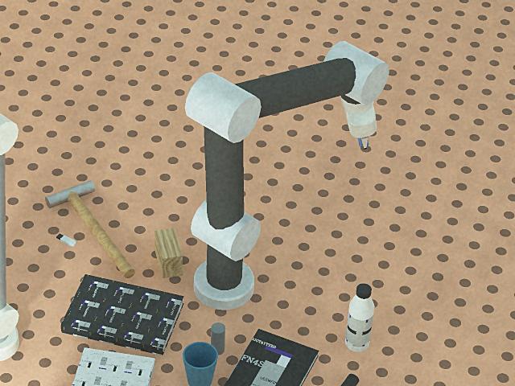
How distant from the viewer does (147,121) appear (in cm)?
358.9

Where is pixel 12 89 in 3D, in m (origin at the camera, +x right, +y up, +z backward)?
(-0.587, 0.248, -3.653)

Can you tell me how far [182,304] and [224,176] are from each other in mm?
370

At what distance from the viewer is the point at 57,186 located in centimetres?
341.4

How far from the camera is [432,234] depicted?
3.351 metres

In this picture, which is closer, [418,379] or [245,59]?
[418,379]

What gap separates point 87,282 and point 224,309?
290 mm

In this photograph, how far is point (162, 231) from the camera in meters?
3.241

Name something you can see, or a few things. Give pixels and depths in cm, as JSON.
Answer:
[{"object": "hammer", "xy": [91, 222], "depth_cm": 330.2}, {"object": "cup", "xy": [199, 363], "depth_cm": 302.7}]

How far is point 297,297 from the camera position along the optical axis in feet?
10.497

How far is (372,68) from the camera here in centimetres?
305.7

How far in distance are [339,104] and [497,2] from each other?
24.01 inches

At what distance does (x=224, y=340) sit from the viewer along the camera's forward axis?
10.045 ft

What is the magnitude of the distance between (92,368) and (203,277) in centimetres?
32.1

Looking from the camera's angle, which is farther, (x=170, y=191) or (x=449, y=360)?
(x=170, y=191)

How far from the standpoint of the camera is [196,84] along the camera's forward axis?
9.260 ft

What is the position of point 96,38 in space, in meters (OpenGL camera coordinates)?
(-0.403, 0.387, -3.810)

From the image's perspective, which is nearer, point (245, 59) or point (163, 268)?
point (163, 268)
